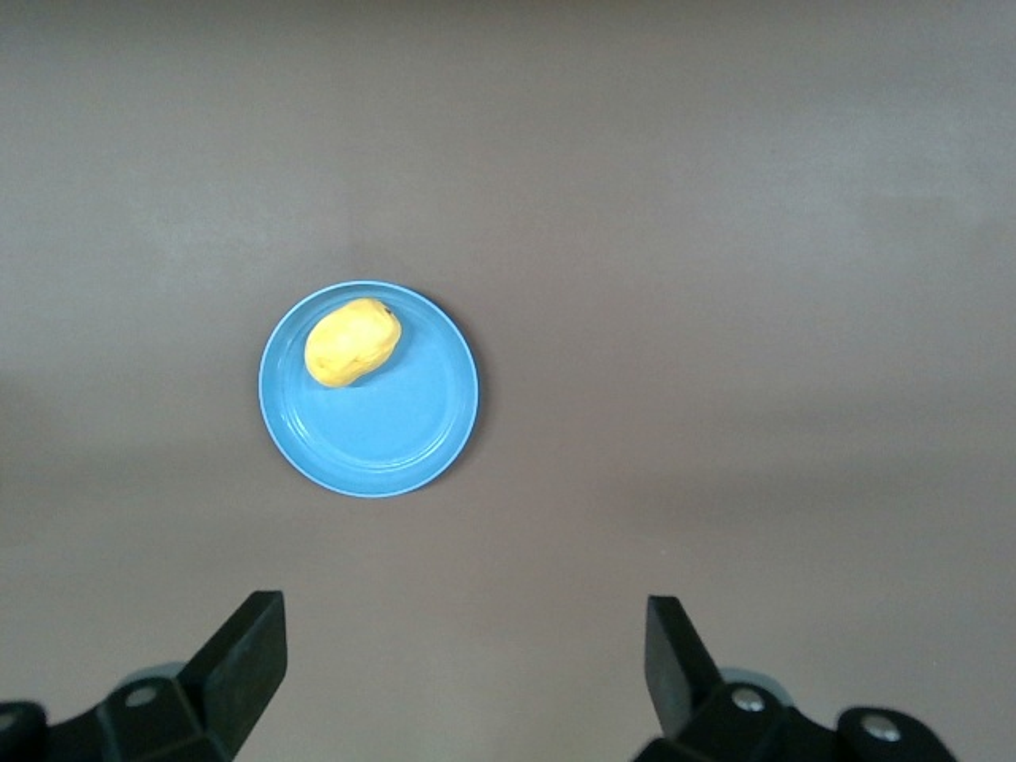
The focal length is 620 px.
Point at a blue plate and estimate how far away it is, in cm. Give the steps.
Location: (375, 437)
Edges: (259, 388), (478, 388)
Apparent size = 478 - 259 = 219 px
True size ≈ 20.1 cm
Distance from the camera = focal length · true size / apparent size = 620 · 20.1 / 219 = 56.9 cm
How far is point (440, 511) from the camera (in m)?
0.592
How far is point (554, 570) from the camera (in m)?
0.598
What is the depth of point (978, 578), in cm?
59.2
